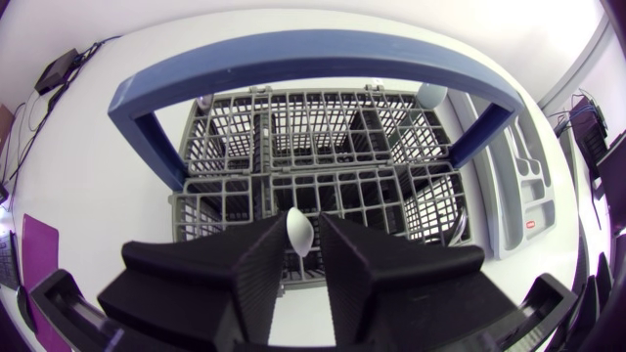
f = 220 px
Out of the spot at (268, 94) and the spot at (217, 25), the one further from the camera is the spot at (217, 25).
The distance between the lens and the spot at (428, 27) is 50 centimetres.
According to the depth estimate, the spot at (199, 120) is 16 centimetres from the camera.
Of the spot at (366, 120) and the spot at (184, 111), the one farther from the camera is the spot at (184, 111).
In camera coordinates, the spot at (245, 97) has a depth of 17 centimetres.
